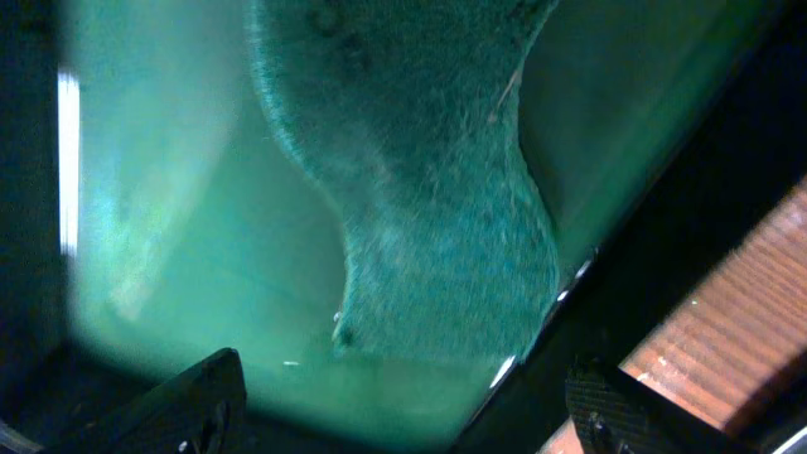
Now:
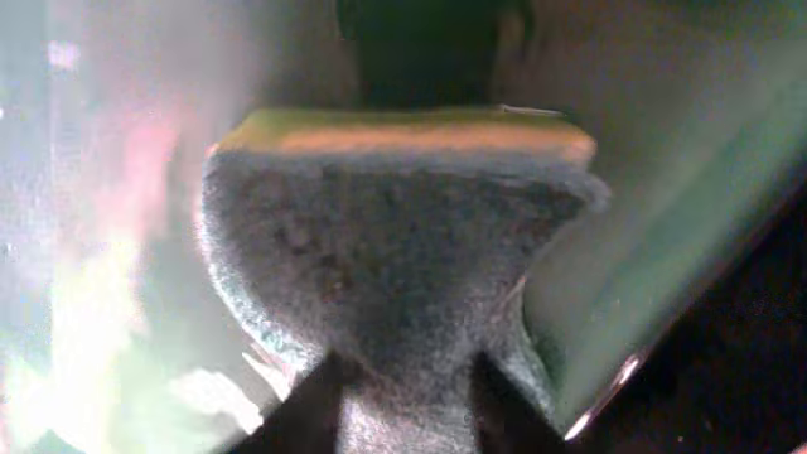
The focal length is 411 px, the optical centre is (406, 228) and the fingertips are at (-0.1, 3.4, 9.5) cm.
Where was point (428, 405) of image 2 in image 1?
[435, 202]
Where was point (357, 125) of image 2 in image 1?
out of view
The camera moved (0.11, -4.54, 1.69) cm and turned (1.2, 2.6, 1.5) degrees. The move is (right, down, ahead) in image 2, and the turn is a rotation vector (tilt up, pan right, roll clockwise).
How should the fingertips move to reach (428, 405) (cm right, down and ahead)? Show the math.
Same point in image 1: (435, 202)
Lens distortion: small
Corrected for the turn = (435, 202) rotated by (-1.2, -2.6, -1.5) degrees = (416, 210)
Shift in y = 210 - 405 = -195 px
Pixels from centre = 210 - 228 = -18 px
Depth = (focal length * move down - pixels from centre * move ahead) / shift = (411 * (-4.54) - (-18) * 1.69) / (-195) = (-1865.94 - (-30.42)) / (-195) = -1835.52 / (-195) = 9.4 cm
Right of the camera = (x - centre x) * depth / focal length = (428 - 406) * 9.4 / 411 = 0.5 cm
Down from the camera = (y - centre y) * depth / focal length = (405 - 228) * 9.4 / 411 = 4.0 cm
From the fingertips = (right, down, depth) - fingertips = (0.5, 4.0, 9.4) - (-0.1, 3.4, 9.5) = (0.6, 0.6, -0.1) cm
Between the fingers? yes
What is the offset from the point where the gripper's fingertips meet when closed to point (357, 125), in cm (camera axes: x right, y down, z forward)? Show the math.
Same point in image 1: out of view, so can't triangulate
Depth by eye ~ 7.9 cm
Right of the camera = (x - centre x) * depth / focal length = (357 - 406) * 7.9 / 411 = -0.9 cm
Down from the camera = (y - centre y) * depth / focal length = (125 - 228) * 7.9 / 411 = -2.0 cm
From the fingertips = (right, down, depth) - fingertips = (-0.9, -2.0, 7.9) - (-0.1, 3.4, 9.5) = (-0.8, -5.4, -1.6) cm
Between the fingers? no
